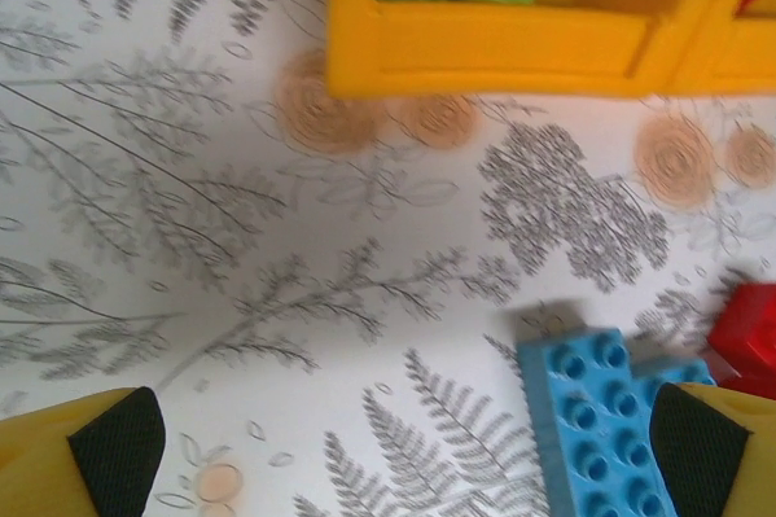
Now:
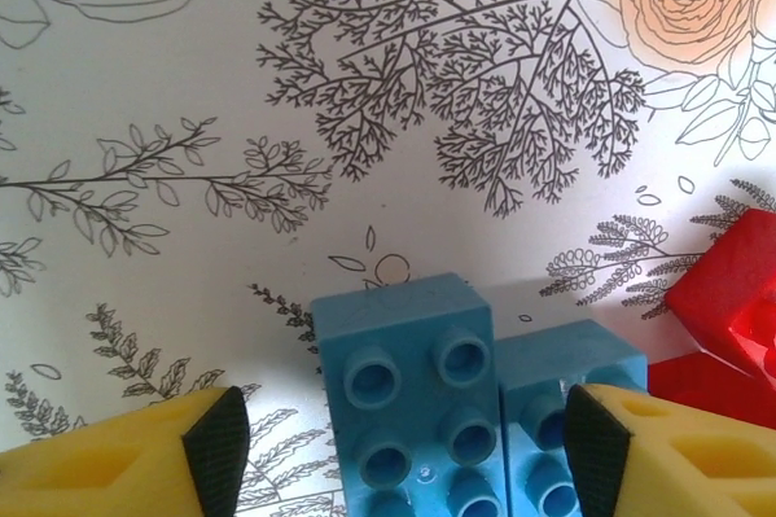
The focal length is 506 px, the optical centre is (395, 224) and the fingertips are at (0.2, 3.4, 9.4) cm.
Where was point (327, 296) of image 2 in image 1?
[523, 340]
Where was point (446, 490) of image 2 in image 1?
[617, 442]
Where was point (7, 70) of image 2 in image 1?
[376, 230]
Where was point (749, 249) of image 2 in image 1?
[748, 307]
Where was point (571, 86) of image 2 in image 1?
[629, 223]
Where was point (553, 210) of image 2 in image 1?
[633, 289]
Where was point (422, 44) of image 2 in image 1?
[556, 208]
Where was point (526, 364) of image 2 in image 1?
[640, 372]
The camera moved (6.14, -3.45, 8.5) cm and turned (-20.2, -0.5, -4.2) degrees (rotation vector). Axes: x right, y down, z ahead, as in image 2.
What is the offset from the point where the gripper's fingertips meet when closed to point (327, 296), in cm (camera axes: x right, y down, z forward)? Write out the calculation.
Same point in image 1: (523, 340)
Lens distortion: small
Corrected for the turn = (523, 340) rotated by (20.2, 0.5, 4.2) degrees = (523, 169)
Shift in x = 523 - 327 = 196 px
Pixels from centre = 523 - 395 = 128 px
Depth = (focal length × move right - pixels from centre × move ahead) / shift = (506 × 6.14 - 128 × 8.5) / 196 = (3106.84 - 1088) / 196 = 2018.84 / 196 = 10.3 cm
Right of the camera = (x - centre x) × depth / focal length = (327 - 395) × 10.3 / 506 = -1.4 cm
Down from the camera = (y - centre y) × depth / focal length = (296 - 224) × 10.3 / 506 = 1.5 cm
Offset = (right, down, depth) - fingertips = (-1.4, 1.5, 10.3) - (0.2, 3.4, 9.4) = (-1.6, -1.9, 0.9) cm
Is that point where the fingertips would close? no
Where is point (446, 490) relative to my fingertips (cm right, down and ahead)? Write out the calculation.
Same point in image 1: (617, 442)
Lens distortion: small
Corrected for the turn = (617, 442) rotated by (20.2, 0.5, 4.2) degrees = (594, 266)
Shift in y = 266 - 490 = -224 px
Pixels from centre = 266 - 224 = 42 px
Depth = (focal length × move down - pixels from centre × move ahead) / shift = (506 × (-3.45) - 42 × 8.5) / (-224) = (-1745.7 - 357) / (-224) = -2102.7 / (-224) = 9.4 cm
Right of the camera = (x - centre x) × depth / focal length = (446 - 395) × 9.4 / 506 = 0.9 cm
Down from the camera = (y - centre y) × depth / focal length = (490 - 224) × 9.4 / 506 = 4.9 cm
Offset = (right, down, depth) - fingertips = (0.9, 4.9, 9.4) - (0.2, 3.4, 9.4) = (0.7, 1.5, 0.0) cm
Is that point where the fingertips would close? maybe
